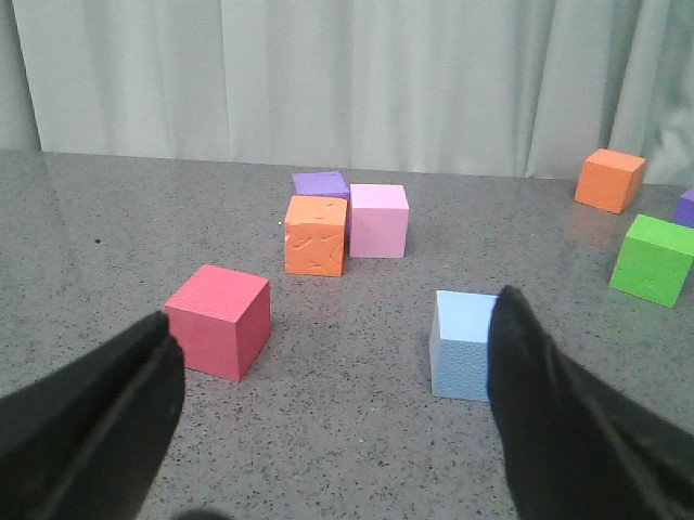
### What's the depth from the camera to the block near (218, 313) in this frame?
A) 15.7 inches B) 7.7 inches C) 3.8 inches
A

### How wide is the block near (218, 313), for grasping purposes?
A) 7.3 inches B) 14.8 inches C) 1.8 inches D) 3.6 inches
D

